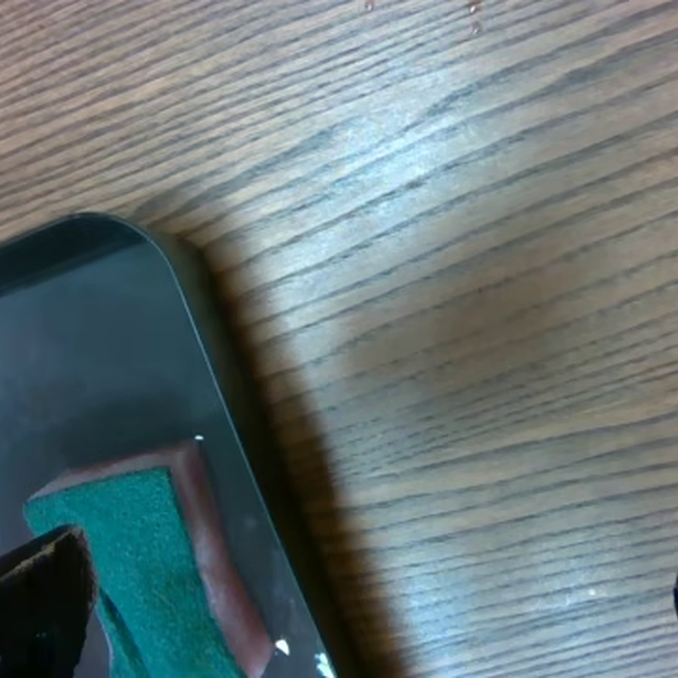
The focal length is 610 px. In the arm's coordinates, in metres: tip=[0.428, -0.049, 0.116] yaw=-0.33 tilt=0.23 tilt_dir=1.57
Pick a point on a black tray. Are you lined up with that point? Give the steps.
Black tray: at (38, 364)
Going straight down, the gripper lands at: (410, 365)
Offset right in the picture ≈ -0.137 m
Offset up in the picture ≈ -0.002 m
Picture right, in the arm's axes = (cos(yaw), sin(yaw)) = (cos(-0.33), sin(-0.33)) = (0.946, -0.324)
Picture up, in the arm's axes = (-sin(yaw), cos(yaw)) = (0.324, 0.946)
Move = offset right × picture right + offset up × picture up = -0.137 × (0.946, -0.324) + (-0.002) × (0.324, 0.946) = (-0.130, 0.042) m
Target = tip + move = (0.428, -0.049) + (-0.130, 0.042) = (0.298, -0.007) m
Distance to move = √((-0.130)² + 0.042²) = 0.137 m
Lined up (within 0.02 m)? 0.137 ≥ 0.02, so no
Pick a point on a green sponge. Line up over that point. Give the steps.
Green sponge: at (164, 631)
Going straight down, the gripper lands at: (410, 365)
Offset right in the picture ≈ -0.082 m
Offset up in the picture ≈ -0.088 m
Picture right, in the arm's axes = (cos(yaw), sin(yaw)) = (cos(-0.33), sin(-0.33)) = (0.946, -0.324)
Picture up, in the arm's axes = (-sin(yaw), cos(yaw)) = (0.324, 0.946)
Move = offset right × picture right + offset up × picture up = -0.082 × (0.946, -0.324) + (-0.088) × (0.324, 0.946) = (-0.106, -0.057) m
Target = tip + move = (0.428, -0.049) + (-0.106, -0.057) = (0.322, -0.106) m
Distance to move = √((-0.106)² + (-0.057)²) = 0.120 m
Lined up already (within 0.02 m)? 0.120 ≥ 0.02, so no
